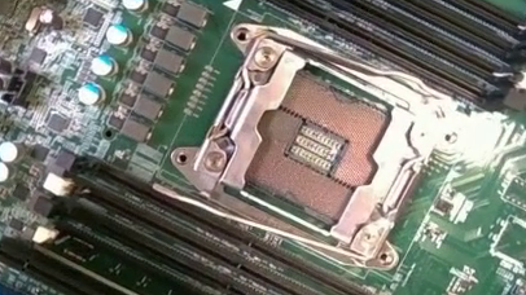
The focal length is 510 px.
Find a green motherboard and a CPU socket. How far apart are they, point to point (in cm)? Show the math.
Green motherboard: at (509, 208), depth ≈ 20.7 cm
CPU socket: at (323, 137), depth ≈ 20.7 cm
Gap across the image ≈ 8.2 cm
Depth gap = 20.7 - 20.7 = 0.0 cm
Total distance = √(gap across the image² + depth gap²) = √(8.2² + 0.0²) = 8.2 cm
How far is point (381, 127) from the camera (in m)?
0.21
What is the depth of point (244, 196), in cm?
21.0
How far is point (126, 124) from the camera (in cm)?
20.5
